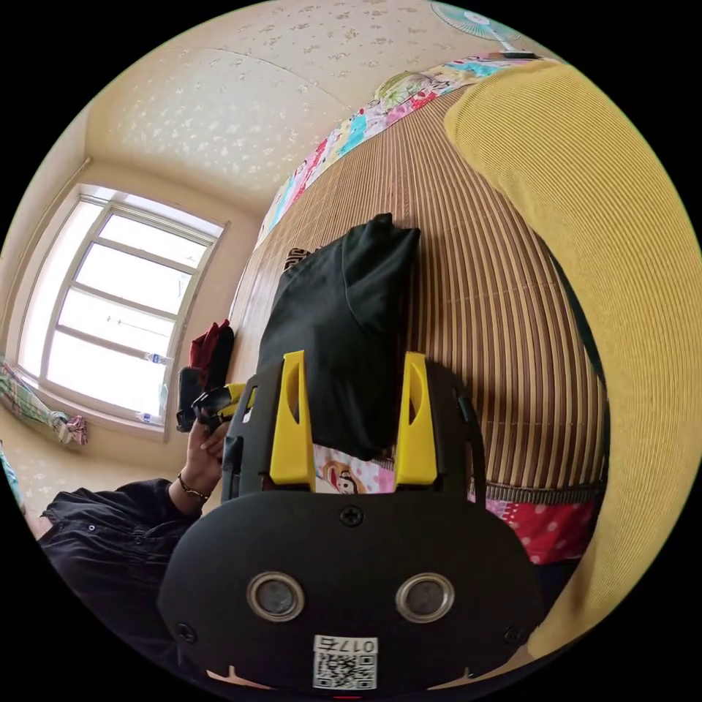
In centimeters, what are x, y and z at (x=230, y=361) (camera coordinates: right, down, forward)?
(-60.0, 2.2, 92.1)

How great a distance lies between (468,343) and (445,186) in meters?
0.25

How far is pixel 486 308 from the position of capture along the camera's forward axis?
6.46 inches

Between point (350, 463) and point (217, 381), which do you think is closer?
point (350, 463)

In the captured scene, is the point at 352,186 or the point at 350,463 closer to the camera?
the point at 350,463

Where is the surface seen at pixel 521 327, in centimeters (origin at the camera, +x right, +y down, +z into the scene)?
(14.6, -2.6, 13.9)

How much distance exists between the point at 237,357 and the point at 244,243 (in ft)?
5.50

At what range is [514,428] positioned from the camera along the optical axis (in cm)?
12.7

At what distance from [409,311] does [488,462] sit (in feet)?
0.57

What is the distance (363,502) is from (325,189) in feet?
2.82

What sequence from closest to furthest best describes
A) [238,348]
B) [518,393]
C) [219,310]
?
1. [518,393]
2. [238,348]
3. [219,310]

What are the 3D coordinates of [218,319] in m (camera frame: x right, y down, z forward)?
(-1.252, -0.359, 1.679)

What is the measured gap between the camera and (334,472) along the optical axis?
258mm

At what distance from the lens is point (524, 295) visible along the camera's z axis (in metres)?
0.14

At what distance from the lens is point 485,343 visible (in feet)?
0.52

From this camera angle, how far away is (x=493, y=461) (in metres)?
0.13

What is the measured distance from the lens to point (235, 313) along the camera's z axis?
3.706 feet

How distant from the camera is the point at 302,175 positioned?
1109 mm

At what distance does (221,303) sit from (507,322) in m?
2.12

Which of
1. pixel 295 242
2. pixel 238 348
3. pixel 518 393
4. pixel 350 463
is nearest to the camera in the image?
pixel 518 393

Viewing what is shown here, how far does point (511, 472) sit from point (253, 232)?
2573 millimetres

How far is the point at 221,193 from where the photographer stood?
152.4 centimetres

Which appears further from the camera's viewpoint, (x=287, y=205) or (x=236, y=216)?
(x=236, y=216)
